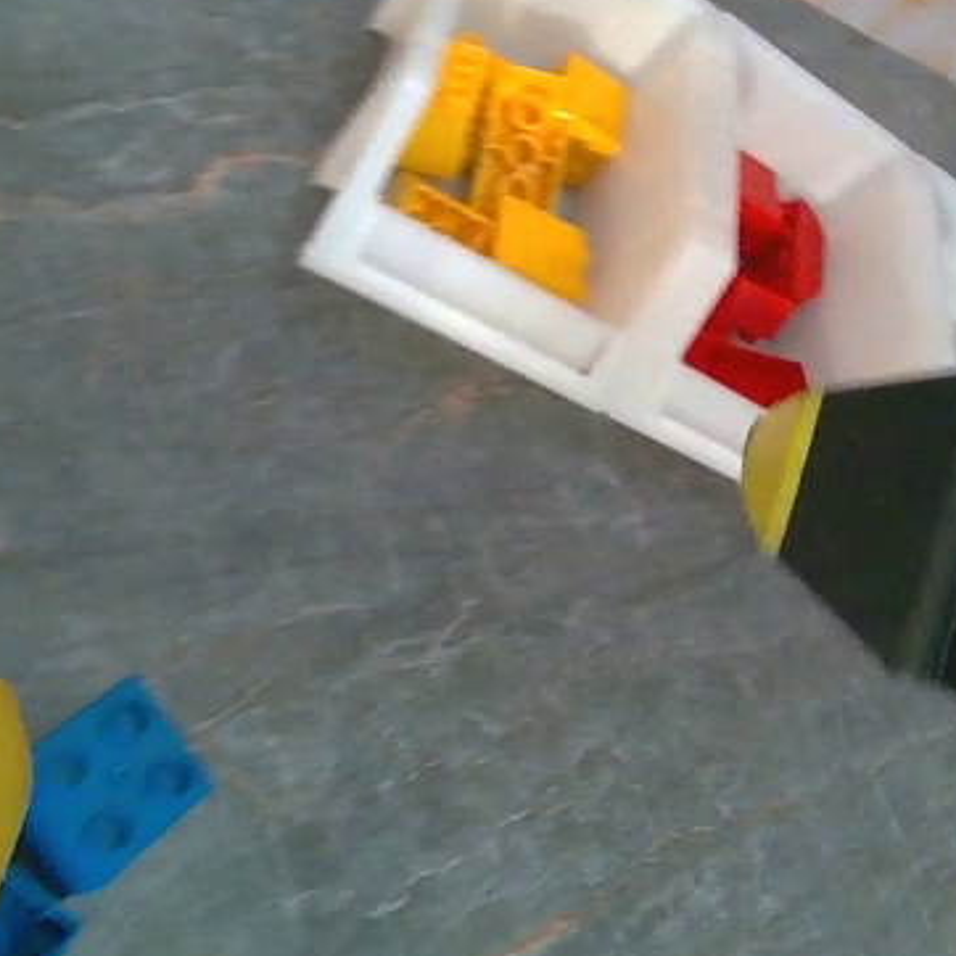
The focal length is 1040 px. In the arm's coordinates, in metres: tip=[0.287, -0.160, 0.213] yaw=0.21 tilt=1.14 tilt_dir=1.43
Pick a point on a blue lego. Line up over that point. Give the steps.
Blue lego: at (117, 775)
Spot straight below the gripper: (38, 882)
Error right in the picture ≈ 0.008 m
Error up in the picture ≈ 0.020 m
Picture right, in the arm's axes = (cos(yaw), sin(yaw)) = (cos(0.21), sin(0.21)) = (0.978, 0.208)
Picture up, in the arm's axes = (-sin(yaw), cos(yaw)) = (-0.208, 0.978)
Move = error right × picture right + error up × picture up = 0.008 × (0.978, 0.208) + 0.020 × (-0.208, 0.978) = (0.004, 0.021) m
Target = tip + move = (0.287, -0.160) + (0.004, 0.021) = (0.291, -0.139) m
Length of the move = √(0.004² + 0.021²) = 0.021 m
Lined up before moving (within 0.02 m)? 0.021 ≥ 0.02, so no
